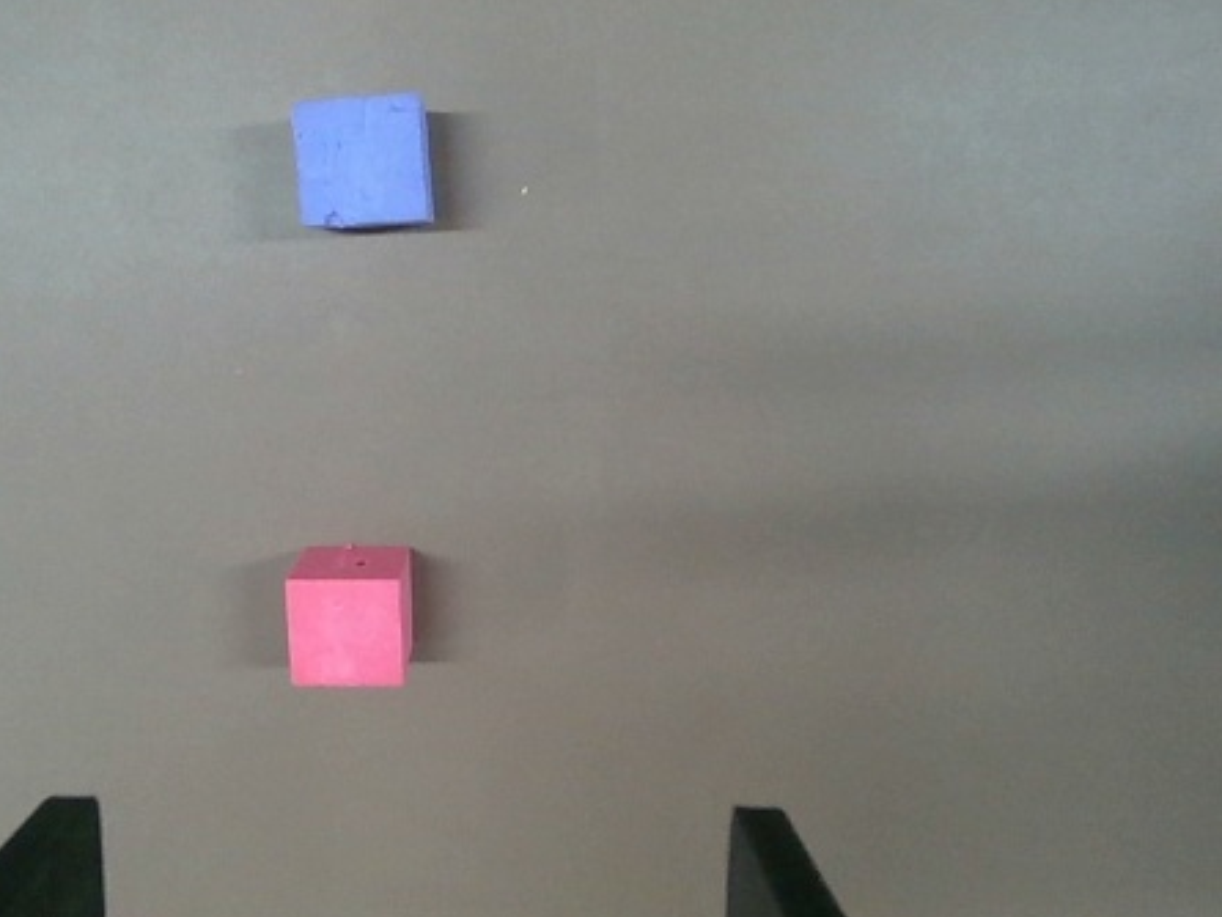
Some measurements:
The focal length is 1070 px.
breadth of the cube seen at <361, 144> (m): 0.063
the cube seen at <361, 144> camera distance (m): 0.510
